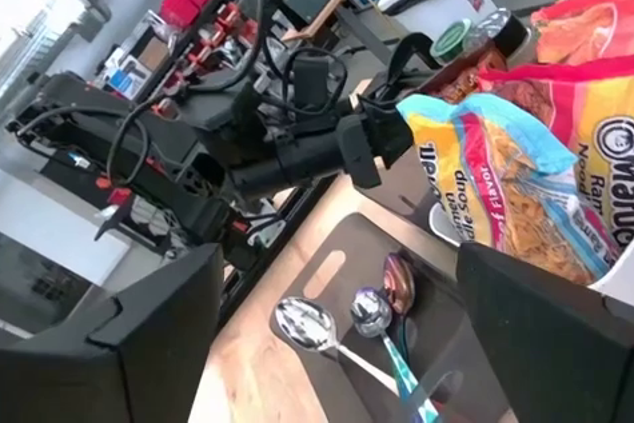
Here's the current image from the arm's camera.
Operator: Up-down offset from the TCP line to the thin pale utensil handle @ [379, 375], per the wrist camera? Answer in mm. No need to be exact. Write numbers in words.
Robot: Down by two hundred four millimetres.
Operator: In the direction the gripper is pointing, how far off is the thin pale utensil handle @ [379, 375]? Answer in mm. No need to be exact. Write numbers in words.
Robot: One hundred seventy millimetres.
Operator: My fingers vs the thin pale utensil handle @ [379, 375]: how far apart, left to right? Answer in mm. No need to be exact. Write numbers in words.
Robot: Right by fifty-four millimetres.
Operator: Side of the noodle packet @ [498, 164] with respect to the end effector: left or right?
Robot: Right.
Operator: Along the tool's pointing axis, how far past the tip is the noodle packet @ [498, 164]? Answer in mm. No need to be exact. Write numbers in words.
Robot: Ninety-four millimetres.
